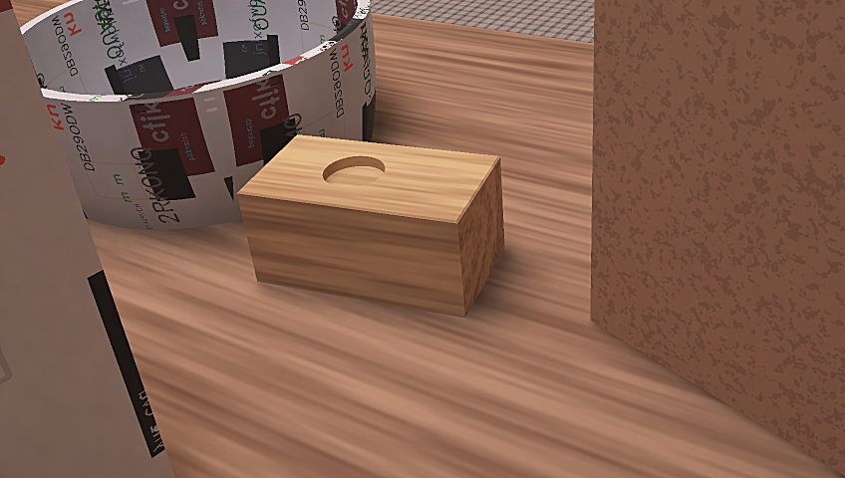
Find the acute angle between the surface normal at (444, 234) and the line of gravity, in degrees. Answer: 90
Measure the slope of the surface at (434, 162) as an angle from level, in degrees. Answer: 0
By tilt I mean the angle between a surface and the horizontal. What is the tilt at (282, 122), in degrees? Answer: 87
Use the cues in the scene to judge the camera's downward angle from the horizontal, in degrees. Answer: 33
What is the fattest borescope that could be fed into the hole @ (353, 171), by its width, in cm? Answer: 1.7
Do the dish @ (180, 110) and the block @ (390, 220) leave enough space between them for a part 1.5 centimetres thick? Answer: no
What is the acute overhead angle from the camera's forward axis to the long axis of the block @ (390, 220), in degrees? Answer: 65
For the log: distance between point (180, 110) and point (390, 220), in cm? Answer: 7.5
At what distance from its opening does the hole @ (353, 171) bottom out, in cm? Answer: 0.3
